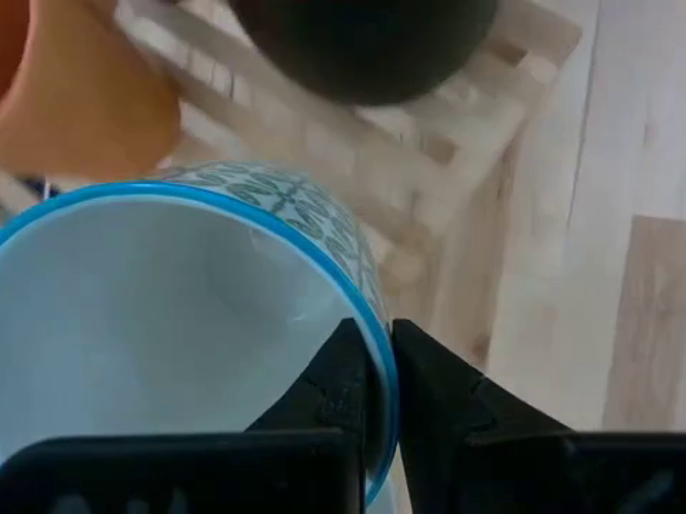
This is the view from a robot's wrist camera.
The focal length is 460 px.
Operator: Of the pale blue-grey mug at [162, 336] and the spot at [626, 296], which has the smaller depth?
A. the pale blue-grey mug at [162, 336]
B. the spot at [626, 296]
Robot: A. the pale blue-grey mug at [162, 336]
Operator: depth of the spot at [167, 311]
A. 146 millimeters
B. 66 millimeters
C. 219 millimeters
D. 98 millimeters
Robot: A. 146 millimeters
Operator: Distance from the spot at [402, 156] to the pale blue-grey mug at [162, 336]?
A. 152 millimeters
B. 265 millimeters
Robot: A. 152 millimeters
Operator: Guess how far the spot at [10, 246] is from the lens.
A. 55 millimeters
B. 33 millimeters
C. 91 millimeters
Robot: C. 91 millimeters
Operator: What's the range from the camera to the spot at [402, 156]?
A. 241 millimeters
B. 520 millimeters
C. 1121 millimeters
Robot: A. 241 millimeters
